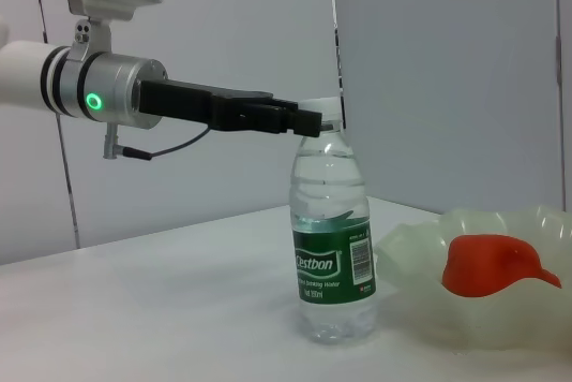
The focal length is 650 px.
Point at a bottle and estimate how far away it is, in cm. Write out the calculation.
Location: (329, 205)
Endpoints: (319, 99), (341, 341)
Apparent size = sqrt((341 - 319)**2 + (341 - 99)**2) = 243 px
True size ~ 18.2 cm
Depth = focal length * true size / apparent size = 650 * 18.2 / 243 = 48.7 cm
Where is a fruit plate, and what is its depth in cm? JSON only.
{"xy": [531, 314], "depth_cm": 42.4}
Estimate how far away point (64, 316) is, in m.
0.600
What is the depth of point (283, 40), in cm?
95.4
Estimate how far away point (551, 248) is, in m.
0.575
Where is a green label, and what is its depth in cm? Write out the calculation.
Location: (334, 262)
Endpoints: (297, 269), (372, 261)
Apparent size = sqrt((372 - 297)**2 + (269 - 261)**2) = 75 px
True size ~ 5.7 cm
Depth = focal length * true size / apparent size = 650 * 5.7 / 75 = 49.4 cm
